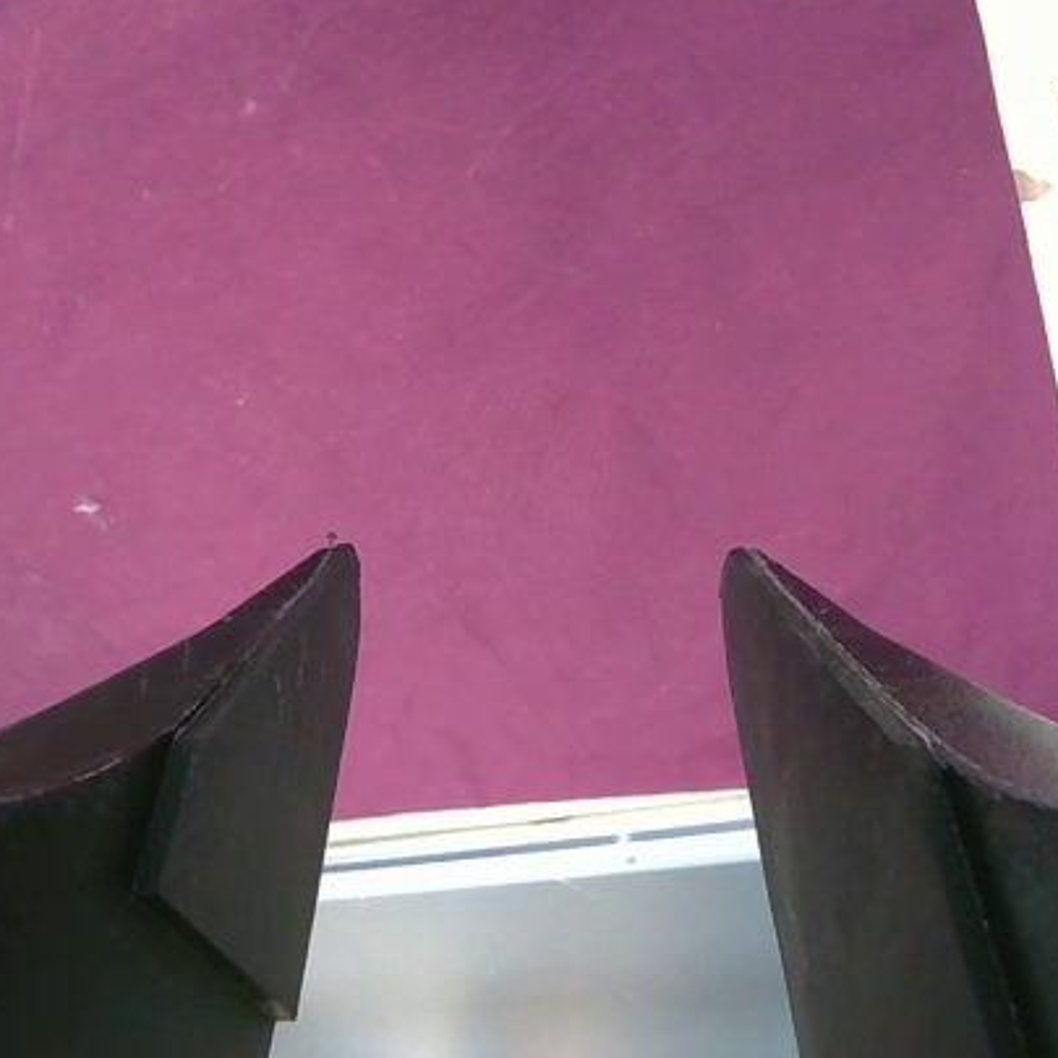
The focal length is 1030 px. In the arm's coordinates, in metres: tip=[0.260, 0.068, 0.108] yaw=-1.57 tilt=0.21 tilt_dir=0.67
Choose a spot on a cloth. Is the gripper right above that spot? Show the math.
Cloth: pixel (484, 194)
Spot straight below the gripper: (602, 229)
Gap right in the picture ~ -0.025 m
Gap up in the picture ~ 0.007 m
Picture right, in the arm's axes = (cos(yaw), sin(yaw)) = (cos(-1.57), sin(-1.57)) = (0.001, -1.000)
Picture up, in the arm's axes = (-sin(yaw), cos(yaw)) = (1.000, 0.001)
Move = gap right * picture right + gap up * picture up = -0.025 * (0.001, -1.000) + 0.007 * (1.000, 0.001) = (0.007, 0.025) m
Goal = tip + move = (0.260, 0.068) + (0.007, 0.025) = (0.267, 0.093) m
Distance to move = sqrt(0.007**2 + 0.025**2) = 0.026 m
Lined up (within 0.02 m)? 0.026 >= 0.02, so no
